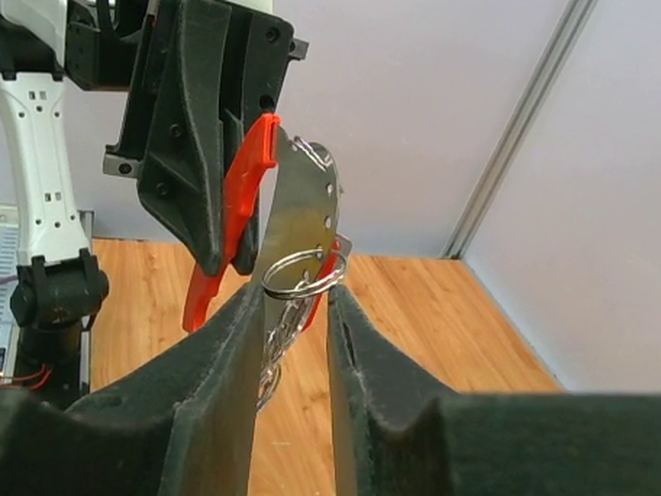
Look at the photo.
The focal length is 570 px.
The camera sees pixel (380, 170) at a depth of 104.2 centimeters.
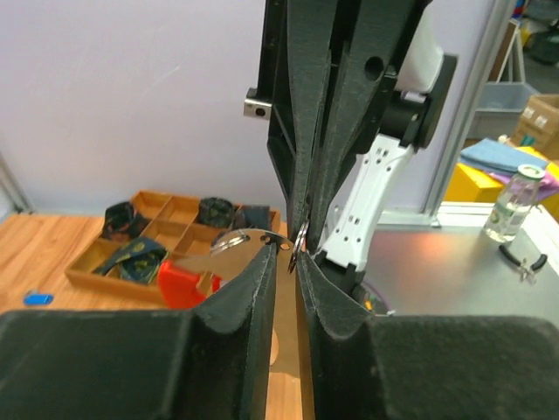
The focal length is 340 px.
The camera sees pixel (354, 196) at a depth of 50.0 centimeters.
